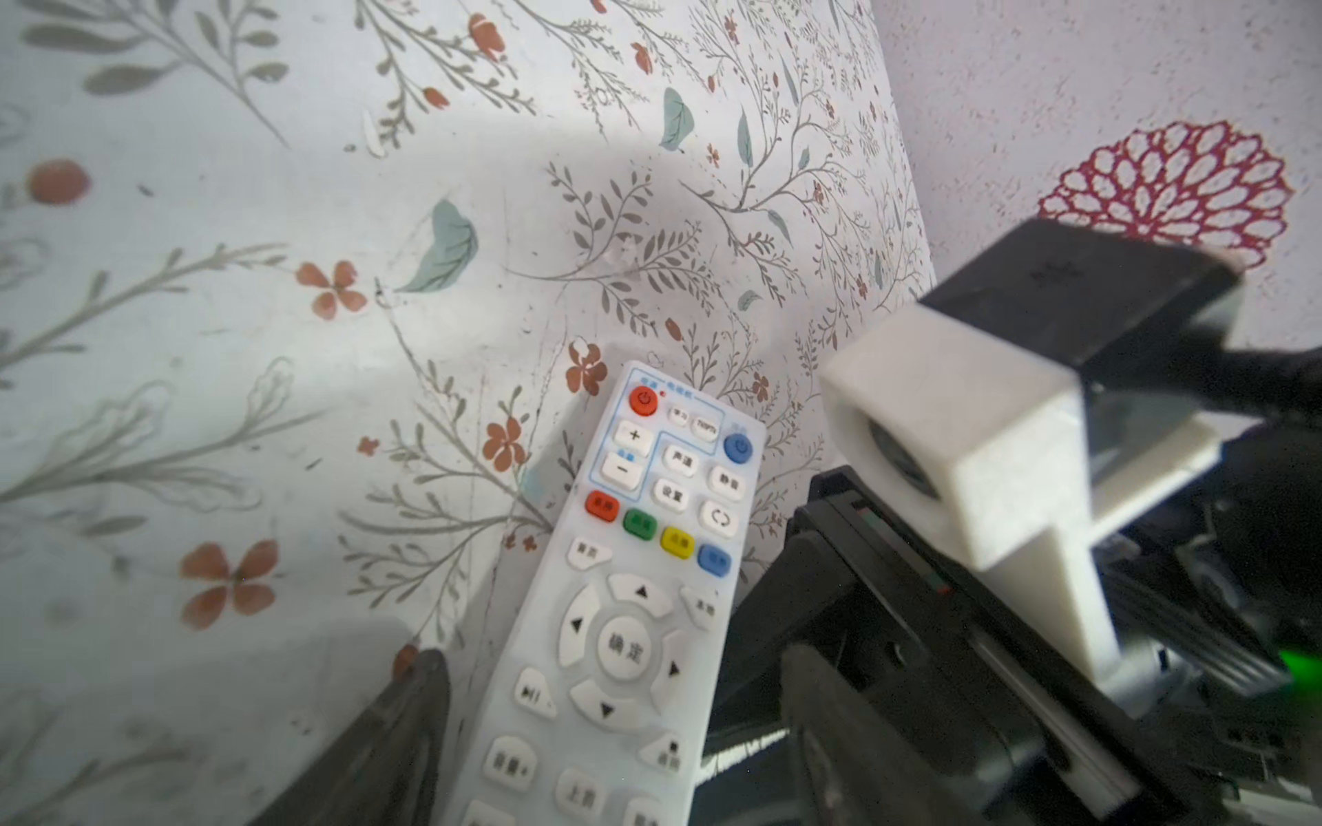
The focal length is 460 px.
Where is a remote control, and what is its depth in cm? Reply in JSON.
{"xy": [628, 572], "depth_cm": 11.2}
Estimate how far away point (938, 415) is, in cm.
6.6
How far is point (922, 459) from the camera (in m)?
0.07
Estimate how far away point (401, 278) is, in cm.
10.7
